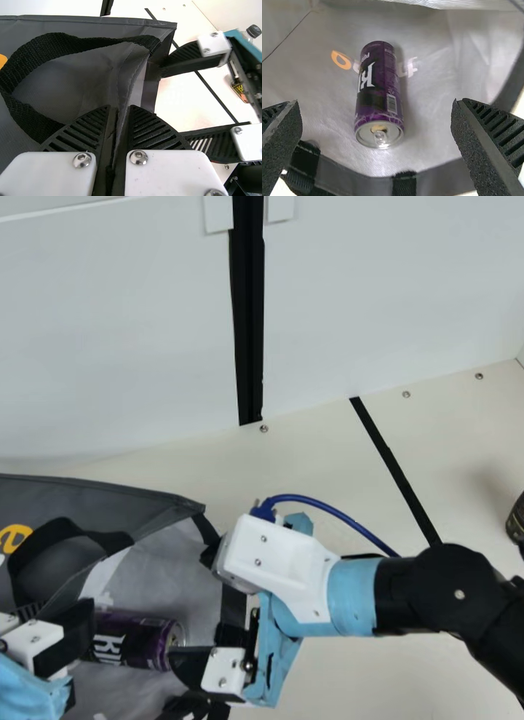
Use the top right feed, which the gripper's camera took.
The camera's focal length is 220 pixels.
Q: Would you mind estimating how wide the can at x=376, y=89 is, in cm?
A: Just about 5.4 cm.
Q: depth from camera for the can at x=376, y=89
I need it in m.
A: I'd say 0.271 m.
